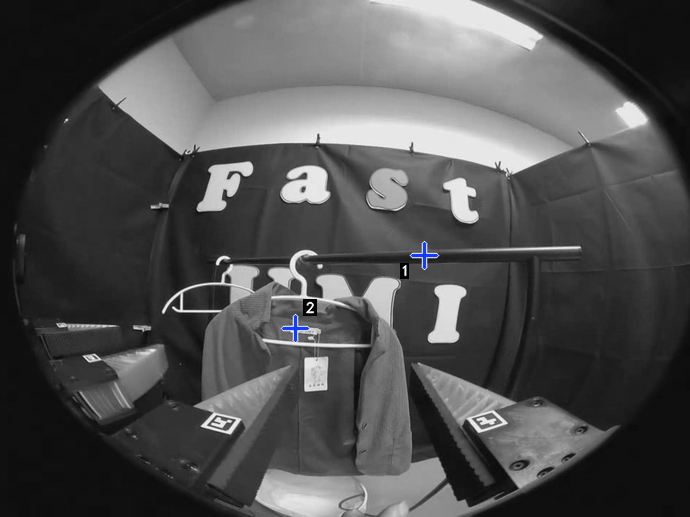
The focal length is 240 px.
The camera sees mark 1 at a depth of 284 mm.
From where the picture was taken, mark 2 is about 408 mm away.
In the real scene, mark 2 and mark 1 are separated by 279 mm, point to point.
